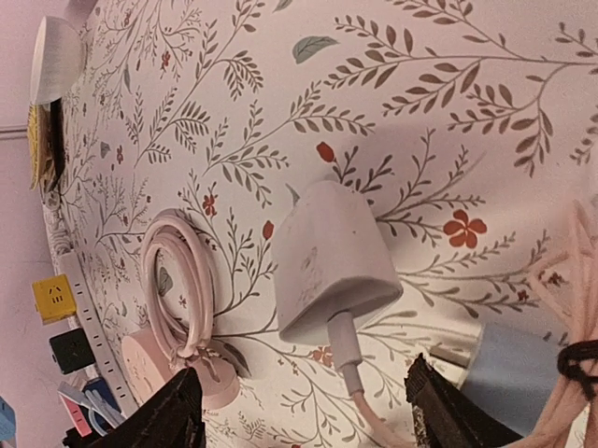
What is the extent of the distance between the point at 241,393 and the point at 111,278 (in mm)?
222

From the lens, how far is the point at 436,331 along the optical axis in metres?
0.11

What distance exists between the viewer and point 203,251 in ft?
0.61

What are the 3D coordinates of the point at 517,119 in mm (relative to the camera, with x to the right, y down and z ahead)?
(71, -34, 85)

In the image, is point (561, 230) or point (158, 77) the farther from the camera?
point (158, 77)

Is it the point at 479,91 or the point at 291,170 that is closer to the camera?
the point at 479,91

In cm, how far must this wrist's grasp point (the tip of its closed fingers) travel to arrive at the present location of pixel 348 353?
1.9

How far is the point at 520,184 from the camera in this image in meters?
0.09

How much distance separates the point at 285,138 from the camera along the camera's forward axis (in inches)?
5.60

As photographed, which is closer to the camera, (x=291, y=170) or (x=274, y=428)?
(x=291, y=170)

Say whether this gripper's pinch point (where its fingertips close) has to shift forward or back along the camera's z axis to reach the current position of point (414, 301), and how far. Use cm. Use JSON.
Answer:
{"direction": "forward", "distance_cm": 2.5}

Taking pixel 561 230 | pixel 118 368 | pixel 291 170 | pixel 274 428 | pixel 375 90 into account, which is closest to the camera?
pixel 561 230

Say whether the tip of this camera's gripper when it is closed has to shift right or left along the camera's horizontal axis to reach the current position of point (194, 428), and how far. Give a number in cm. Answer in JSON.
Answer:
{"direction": "left", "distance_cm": 3.5}

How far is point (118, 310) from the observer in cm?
32.9

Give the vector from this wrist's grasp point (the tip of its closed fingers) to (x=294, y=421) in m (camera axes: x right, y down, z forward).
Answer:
(-0.005, 0.073, 0.080)

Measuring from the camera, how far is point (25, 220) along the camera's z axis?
2.030 ft

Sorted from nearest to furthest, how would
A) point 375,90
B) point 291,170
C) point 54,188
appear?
point 375,90
point 291,170
point 54,188

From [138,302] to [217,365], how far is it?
0.14 m

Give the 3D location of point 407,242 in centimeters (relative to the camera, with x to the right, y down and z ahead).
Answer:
(4.1, 0.7, 11.6)

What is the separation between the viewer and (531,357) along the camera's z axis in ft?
0.28

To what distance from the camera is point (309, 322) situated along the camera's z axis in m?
0.10

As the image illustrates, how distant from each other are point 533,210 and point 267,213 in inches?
4.60

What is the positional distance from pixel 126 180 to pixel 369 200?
224 mm

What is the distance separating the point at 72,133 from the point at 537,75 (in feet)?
1.64

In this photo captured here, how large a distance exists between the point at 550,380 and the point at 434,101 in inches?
4.34

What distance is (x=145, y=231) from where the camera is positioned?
24.2cm

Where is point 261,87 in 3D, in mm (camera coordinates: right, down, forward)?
(-19, -66, 146)
